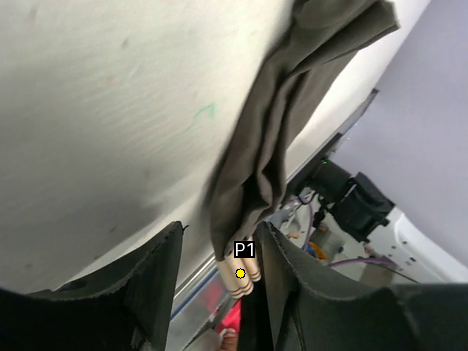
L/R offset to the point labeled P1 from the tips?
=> right by 10 millimeters
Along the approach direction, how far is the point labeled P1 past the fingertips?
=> 5 millimeters
